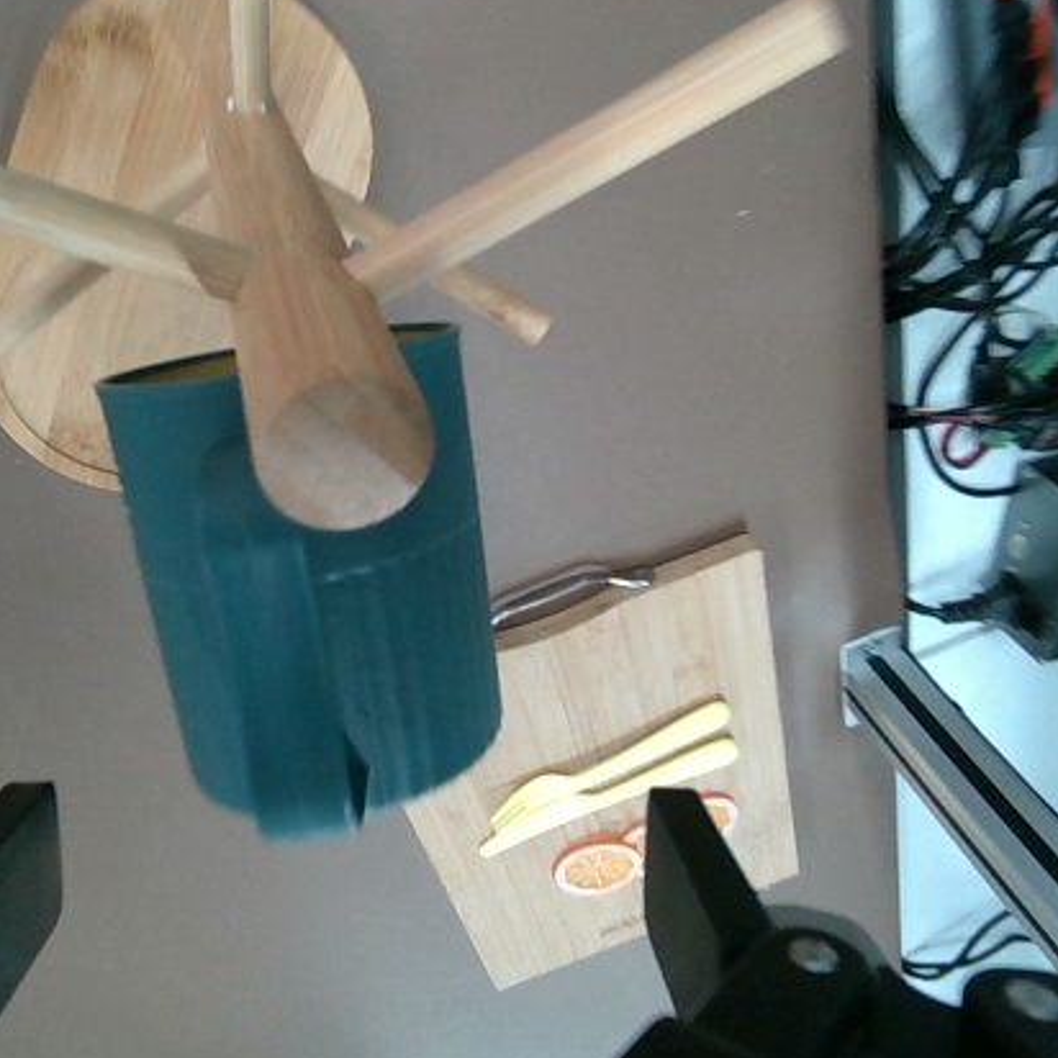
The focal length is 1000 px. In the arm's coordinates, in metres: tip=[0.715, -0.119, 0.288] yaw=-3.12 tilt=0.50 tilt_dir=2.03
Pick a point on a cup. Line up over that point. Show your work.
Cup: at (329, 656)
Where the gripper would land: (335, 773)
Gap right in the image ~ 0.001 m
Gap up in the image ~ 0.019 m
Image right, in the arm's axes = (cos(yaw), sin(yaw)) = (cos(-3.12), sin(-3.12)) = (-1.000, -0.022)
Image up, in the arm's axes = (-sin(yaw), cos(yaw)) = (0.022, -1.000)
Move = gap right * image right + gap up * image up = 0.001 * (-1.000, -0.022) + 0.019 * (0.022, -1.000) = (-0.001, -0.019) m
Goal = tip + move = (0.715, -0.119) + (-0.001, -0.019) = (0.714, -0.138) m
Length of the move = sqrt((-0.001)**2 + (-0.019)**2) = 0.019 m
Lined up before the move (within 0.02 m)? 0.019 < 0.02, so yes
